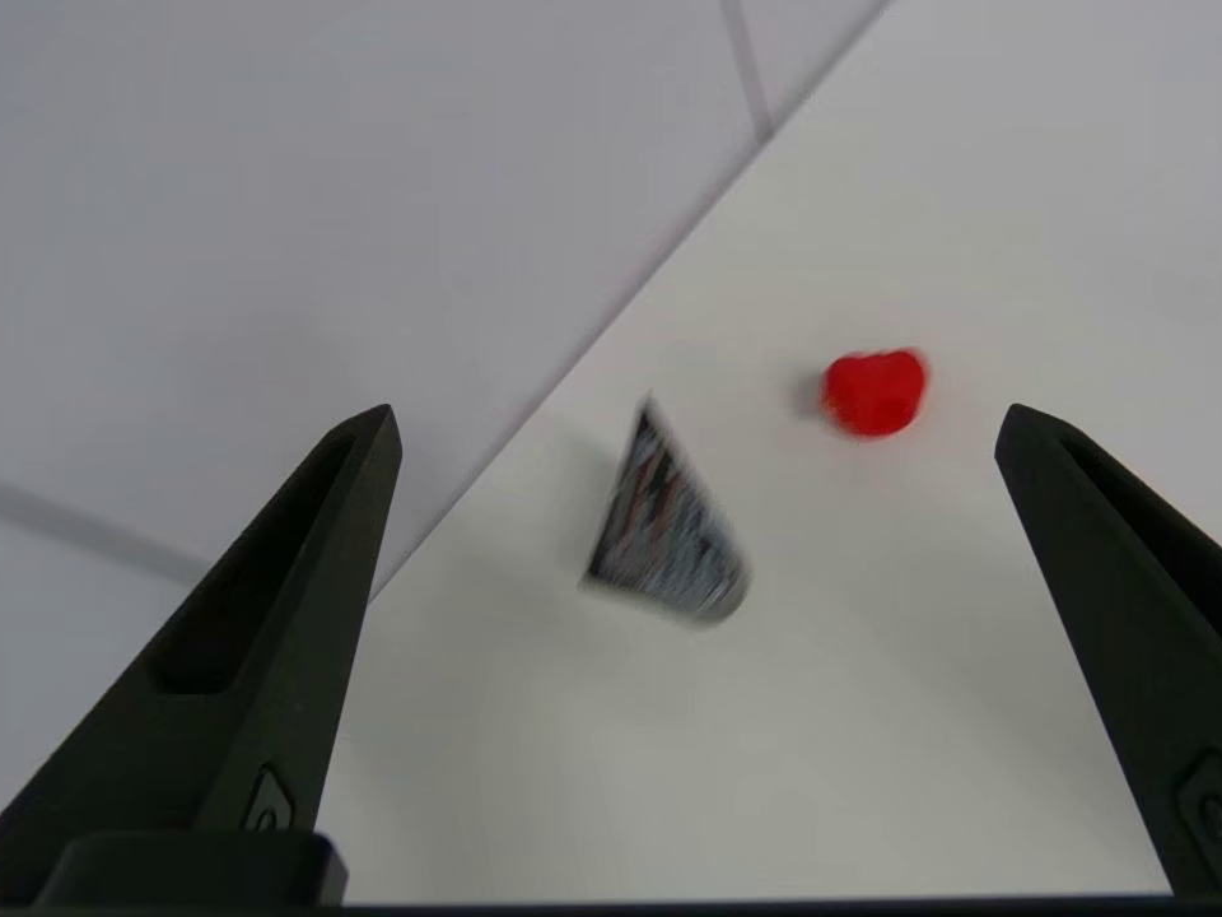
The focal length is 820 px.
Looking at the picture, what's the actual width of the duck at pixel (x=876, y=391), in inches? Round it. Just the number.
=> 2
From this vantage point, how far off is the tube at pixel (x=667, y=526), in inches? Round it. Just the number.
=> 13
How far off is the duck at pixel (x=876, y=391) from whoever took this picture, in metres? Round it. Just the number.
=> 0.40
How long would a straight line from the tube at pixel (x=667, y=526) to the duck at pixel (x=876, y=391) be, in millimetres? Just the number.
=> 138
